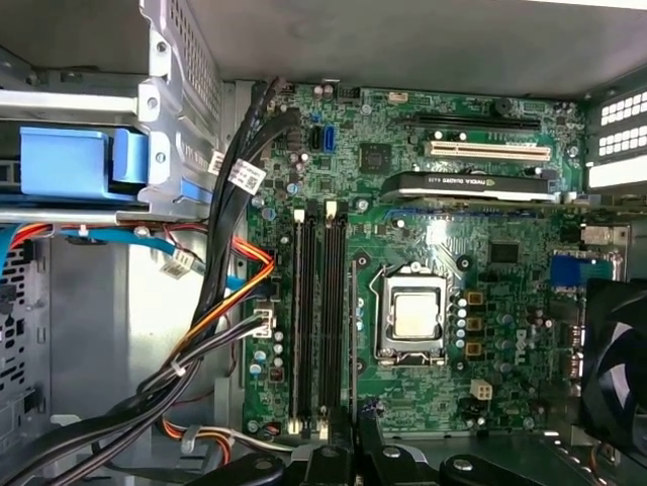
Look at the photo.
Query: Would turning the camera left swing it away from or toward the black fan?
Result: Away from
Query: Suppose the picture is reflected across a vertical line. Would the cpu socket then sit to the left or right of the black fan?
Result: Right
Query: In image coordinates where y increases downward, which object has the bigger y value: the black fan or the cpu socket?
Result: The black fan
